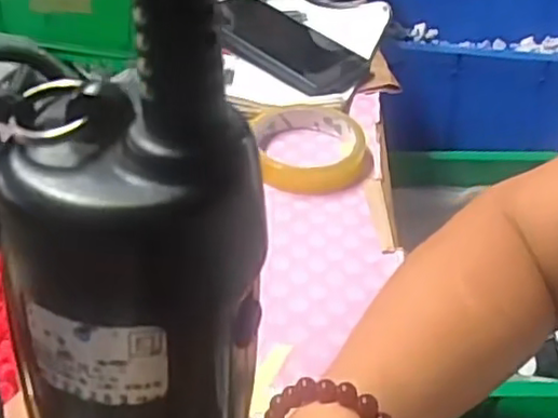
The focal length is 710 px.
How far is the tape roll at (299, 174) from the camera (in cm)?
56.0
